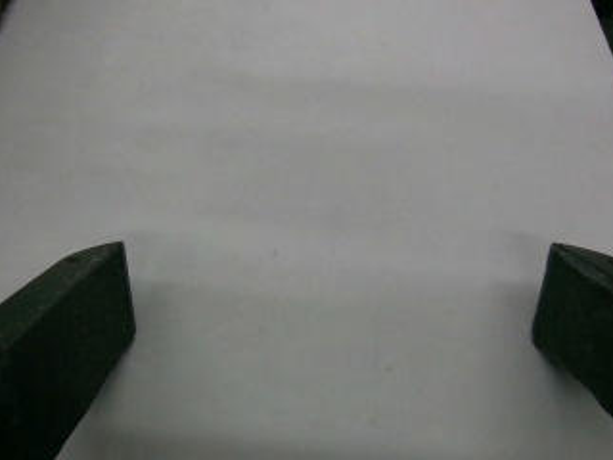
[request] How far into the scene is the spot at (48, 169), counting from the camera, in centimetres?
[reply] 15.7 centimetres
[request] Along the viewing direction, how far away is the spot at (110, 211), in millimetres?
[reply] 149 millimetres
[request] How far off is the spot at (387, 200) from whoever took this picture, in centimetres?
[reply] 15.5 centimetres
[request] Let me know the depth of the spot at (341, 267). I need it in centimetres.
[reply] 14.2 centimetres
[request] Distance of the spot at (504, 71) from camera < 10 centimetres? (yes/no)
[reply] No
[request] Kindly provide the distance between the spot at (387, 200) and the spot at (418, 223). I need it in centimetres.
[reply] 1.4 centimetres
